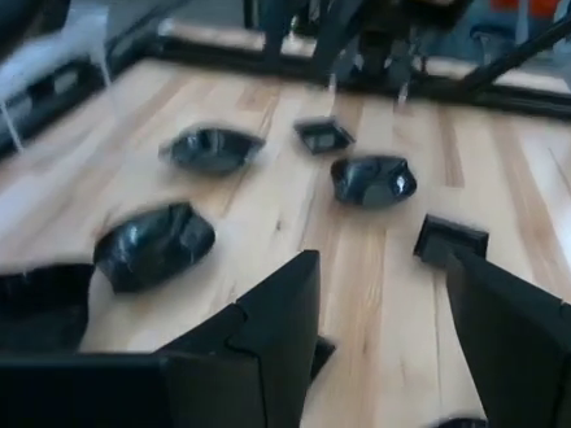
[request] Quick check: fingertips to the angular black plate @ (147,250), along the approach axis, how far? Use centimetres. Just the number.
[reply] 19.9
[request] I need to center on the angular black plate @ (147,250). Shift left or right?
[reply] left
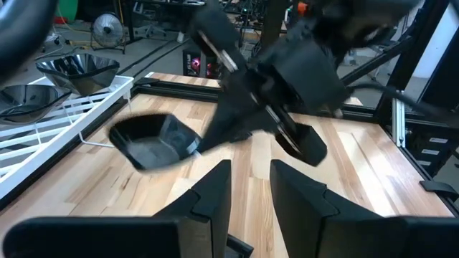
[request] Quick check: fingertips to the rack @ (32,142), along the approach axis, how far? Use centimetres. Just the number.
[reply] 14.3
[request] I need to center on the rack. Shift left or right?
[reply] left
